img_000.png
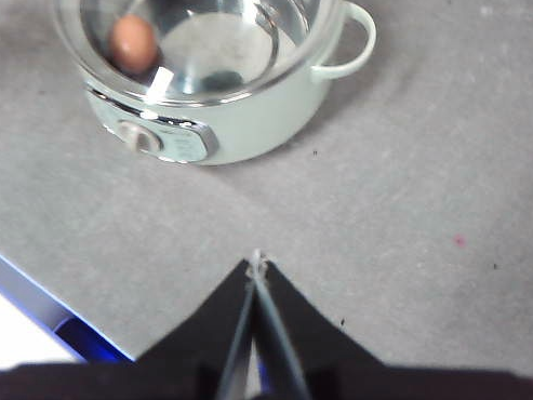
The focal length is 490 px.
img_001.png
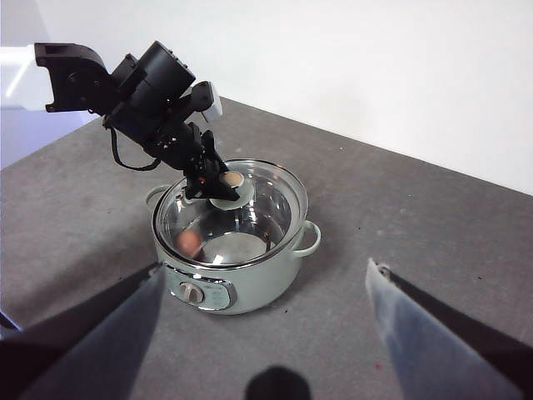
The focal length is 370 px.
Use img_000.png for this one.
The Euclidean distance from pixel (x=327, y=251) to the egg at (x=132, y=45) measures 25.9 cm.
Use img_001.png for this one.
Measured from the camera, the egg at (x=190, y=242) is 61.9 cm away.
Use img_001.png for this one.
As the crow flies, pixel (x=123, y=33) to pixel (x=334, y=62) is 72.1 cm.
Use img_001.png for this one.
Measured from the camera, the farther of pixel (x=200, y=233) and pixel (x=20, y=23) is pixel (x=20, y=23).
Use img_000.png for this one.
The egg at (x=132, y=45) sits 43.1 cm from the camera.
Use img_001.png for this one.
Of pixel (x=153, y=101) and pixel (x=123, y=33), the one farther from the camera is pixel (x=123, y=33).
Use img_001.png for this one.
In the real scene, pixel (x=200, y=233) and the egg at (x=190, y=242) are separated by 4.9 cm, point to point.
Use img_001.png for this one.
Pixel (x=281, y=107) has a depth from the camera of 104.5 cm.
